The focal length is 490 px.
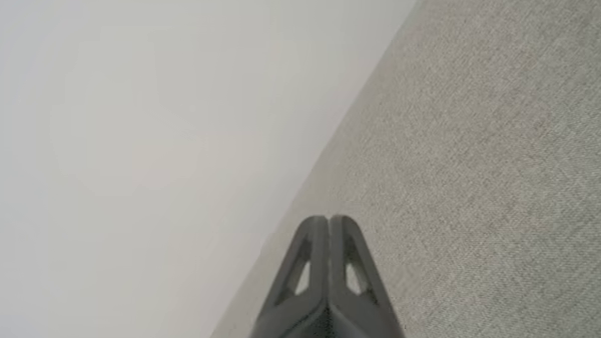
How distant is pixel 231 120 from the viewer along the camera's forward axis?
23.95 inches

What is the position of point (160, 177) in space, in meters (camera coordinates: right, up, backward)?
(-0.168, -0.010, -0.609)

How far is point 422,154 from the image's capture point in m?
0.271

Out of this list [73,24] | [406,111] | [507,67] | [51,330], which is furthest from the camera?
[51,330]

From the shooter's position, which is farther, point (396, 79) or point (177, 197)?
point (177, 197)

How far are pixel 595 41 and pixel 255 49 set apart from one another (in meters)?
0.448

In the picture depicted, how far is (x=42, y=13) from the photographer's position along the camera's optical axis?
1.727 feet

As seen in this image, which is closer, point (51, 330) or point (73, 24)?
point (73, 24)

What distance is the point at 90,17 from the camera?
53.6 cm

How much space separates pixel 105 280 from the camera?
2.110 feet

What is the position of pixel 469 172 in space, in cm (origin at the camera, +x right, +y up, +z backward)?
(7.9, -0.2, -22.8)

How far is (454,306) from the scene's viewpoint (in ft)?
0.687

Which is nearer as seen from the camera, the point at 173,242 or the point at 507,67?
the point at 507,67

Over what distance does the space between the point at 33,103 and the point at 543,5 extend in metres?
0.531

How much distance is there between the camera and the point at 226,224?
668mm

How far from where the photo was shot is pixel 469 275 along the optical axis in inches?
8.16

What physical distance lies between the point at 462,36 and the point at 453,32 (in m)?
0.012

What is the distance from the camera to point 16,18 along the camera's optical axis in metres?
0.520

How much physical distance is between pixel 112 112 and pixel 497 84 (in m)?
0.461

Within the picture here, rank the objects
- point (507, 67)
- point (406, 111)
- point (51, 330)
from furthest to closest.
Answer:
1. point (51, 330)
2. point (406, 111)
3. point (507, 67)

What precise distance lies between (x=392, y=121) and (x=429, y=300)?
0.438 ft

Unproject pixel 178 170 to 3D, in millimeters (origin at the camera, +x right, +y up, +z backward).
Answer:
(-147, -1, -611)

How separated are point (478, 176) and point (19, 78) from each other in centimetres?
51.4
